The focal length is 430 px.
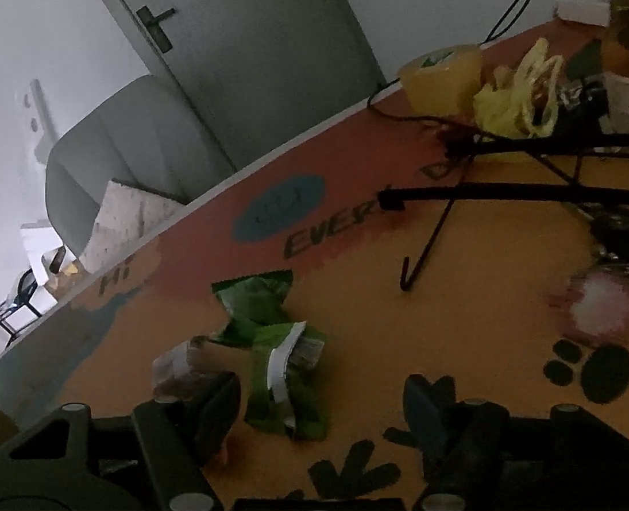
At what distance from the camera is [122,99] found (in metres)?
0.939

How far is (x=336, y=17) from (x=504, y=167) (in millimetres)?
1680

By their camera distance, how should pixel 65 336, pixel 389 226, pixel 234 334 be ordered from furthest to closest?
pixel 65 336, pixel 389 226, pixel 234 334

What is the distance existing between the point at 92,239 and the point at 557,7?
103.1 cm

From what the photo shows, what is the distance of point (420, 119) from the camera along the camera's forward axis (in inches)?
13.65

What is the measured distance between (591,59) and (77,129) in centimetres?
109.1

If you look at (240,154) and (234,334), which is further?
(240,154)

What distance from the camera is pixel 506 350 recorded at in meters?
0.172

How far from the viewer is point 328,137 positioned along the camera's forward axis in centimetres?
44.0

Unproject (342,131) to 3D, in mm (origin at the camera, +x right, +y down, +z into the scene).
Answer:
(29, -128, 432)

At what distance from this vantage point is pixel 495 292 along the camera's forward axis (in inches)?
7.79

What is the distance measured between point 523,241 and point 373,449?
0.436 feet

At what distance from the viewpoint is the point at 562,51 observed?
0.361 m

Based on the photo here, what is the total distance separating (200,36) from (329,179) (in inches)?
60.64

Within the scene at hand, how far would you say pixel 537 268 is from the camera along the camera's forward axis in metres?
0.194

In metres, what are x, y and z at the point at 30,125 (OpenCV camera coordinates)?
(-1.241, -0.587, 1.528)

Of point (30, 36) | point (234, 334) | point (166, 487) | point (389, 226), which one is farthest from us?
point (30, 36)

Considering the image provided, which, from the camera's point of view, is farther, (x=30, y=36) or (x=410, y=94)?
(x=30, y=36)

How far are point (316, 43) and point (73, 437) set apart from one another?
1872 mm

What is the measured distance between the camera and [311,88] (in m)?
1.788

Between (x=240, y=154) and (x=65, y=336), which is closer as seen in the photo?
(x=65, y=336)

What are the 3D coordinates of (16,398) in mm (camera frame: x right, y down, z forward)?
(-330, 152, 371)

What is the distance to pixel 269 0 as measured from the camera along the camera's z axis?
154.8cm
